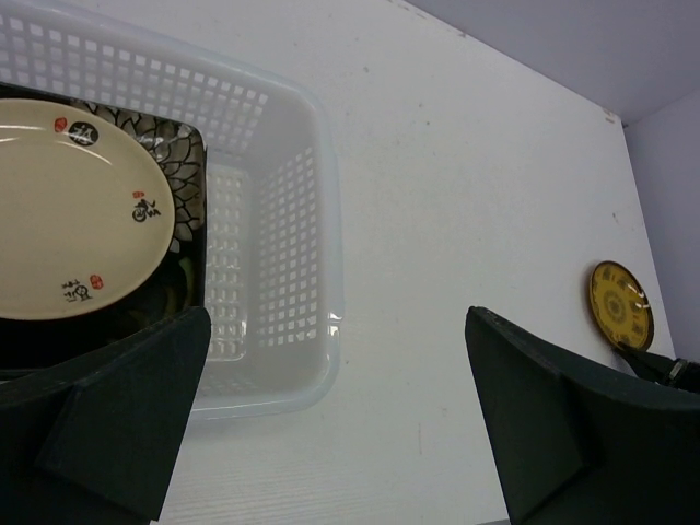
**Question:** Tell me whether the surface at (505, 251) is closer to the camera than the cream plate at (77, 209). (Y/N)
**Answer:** N

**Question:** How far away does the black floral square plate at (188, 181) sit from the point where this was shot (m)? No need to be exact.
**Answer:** ~0.32 m

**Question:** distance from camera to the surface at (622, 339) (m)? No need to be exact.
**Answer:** ~0.65 m

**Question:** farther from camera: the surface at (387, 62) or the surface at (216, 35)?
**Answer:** the surface at (387, 62)

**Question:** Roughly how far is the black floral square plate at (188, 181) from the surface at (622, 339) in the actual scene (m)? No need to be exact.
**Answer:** ~0.65 m

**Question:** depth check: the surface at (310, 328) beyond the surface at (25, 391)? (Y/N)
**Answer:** Y

